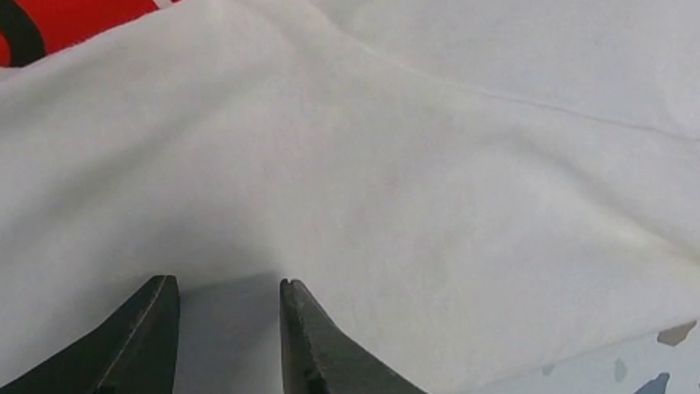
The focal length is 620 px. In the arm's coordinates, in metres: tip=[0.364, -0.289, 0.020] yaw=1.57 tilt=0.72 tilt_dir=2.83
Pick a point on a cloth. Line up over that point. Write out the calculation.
Cloth: pixel (463, 111)
Going straight down, the gripper lands at: (224, 286)
Offset right in the image ≈ 0.063 m
Offset up in the image ≈ 0.042 m
Image right, in the arm's axes = (cos(yaw), sin(yaw)) = (cos(1.57), sin(1.57)) = (0.001, 1.000)
Image up, in the arm's axes = (-sin(yaw), cos(yaw)) = (-1.000, 0.001)
Move = offset right * image right + offset up * image up = 0.063 * (0.001, 1.000) + 0.042 * (-1.000, 0.001) = (-0.042, 0.063) m
Goal = tip + move = (0.364, -0.289) + (-0.042, 0.063) = (0.322, -0.226) m
Length of the move = sqrt((-0.042)^2 + 0.063^2) = 0.076 m
Lined up to begin with (within 0.02 m)? 0.076 >= 0.02, so no
